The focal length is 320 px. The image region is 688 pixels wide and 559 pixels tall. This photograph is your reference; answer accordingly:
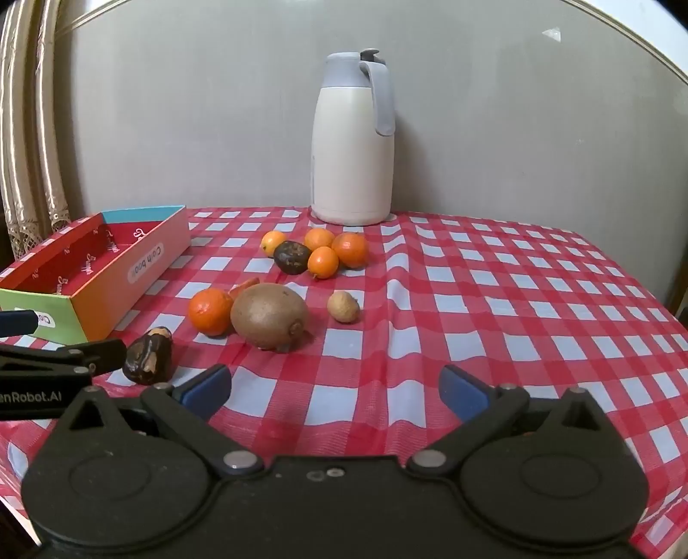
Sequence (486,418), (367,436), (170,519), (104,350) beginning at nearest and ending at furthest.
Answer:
1. (170,519)
2. (486,418)
3. (104,350)
4. (367,436)

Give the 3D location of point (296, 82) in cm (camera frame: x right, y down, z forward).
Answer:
(-6.7, -37.8, 48.5)

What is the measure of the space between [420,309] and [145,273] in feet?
0.934

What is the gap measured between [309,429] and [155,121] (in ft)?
2.196

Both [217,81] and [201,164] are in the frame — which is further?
[201,164]

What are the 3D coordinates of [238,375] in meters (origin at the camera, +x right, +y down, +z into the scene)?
(-0.065, 0.057, 0.207)

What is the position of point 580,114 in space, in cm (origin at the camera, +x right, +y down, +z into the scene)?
(49.9, -36.1, 42.9)

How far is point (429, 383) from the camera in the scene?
0.209 meters

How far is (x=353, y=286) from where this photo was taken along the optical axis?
32.3cm

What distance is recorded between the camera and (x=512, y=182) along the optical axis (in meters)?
0.530

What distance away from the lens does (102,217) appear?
390mm

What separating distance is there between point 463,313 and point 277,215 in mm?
353

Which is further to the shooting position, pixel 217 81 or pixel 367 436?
pixel 217 81

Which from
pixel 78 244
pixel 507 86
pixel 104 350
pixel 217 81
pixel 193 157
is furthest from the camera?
pixel 193 157

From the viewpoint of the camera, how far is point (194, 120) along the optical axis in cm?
52.8

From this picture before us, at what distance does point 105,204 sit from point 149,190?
158mm

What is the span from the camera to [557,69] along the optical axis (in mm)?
393

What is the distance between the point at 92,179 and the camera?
0.595 m

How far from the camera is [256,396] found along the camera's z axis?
0.200 m

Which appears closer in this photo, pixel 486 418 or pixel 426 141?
pixel 486 418

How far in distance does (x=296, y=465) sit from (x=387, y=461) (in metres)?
0.018

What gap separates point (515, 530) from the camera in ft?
0.109

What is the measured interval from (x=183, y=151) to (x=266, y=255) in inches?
14.85
